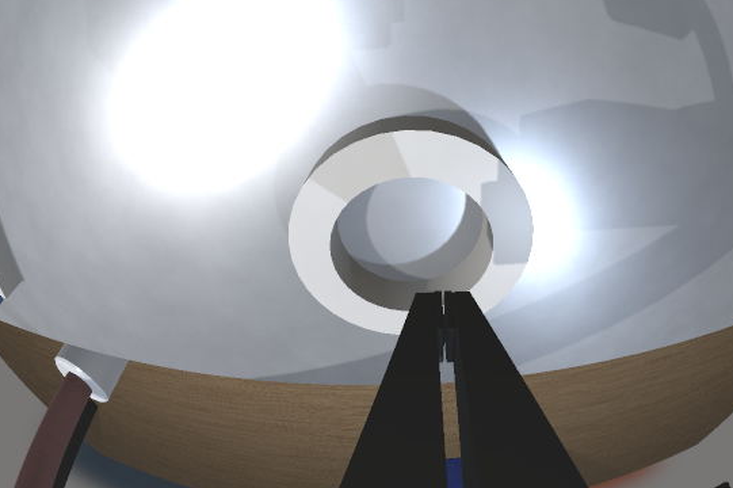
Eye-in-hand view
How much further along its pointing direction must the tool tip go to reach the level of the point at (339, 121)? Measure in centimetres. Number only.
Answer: 5.7
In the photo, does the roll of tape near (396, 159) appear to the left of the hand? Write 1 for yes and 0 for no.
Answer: 1
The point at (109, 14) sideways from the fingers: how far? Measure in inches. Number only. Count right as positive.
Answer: -6.6
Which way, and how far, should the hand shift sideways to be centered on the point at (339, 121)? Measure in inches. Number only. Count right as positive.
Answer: -1.7
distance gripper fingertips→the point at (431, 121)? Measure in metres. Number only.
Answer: 0.077
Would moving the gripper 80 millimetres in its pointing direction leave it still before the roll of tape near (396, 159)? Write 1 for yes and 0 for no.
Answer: 0
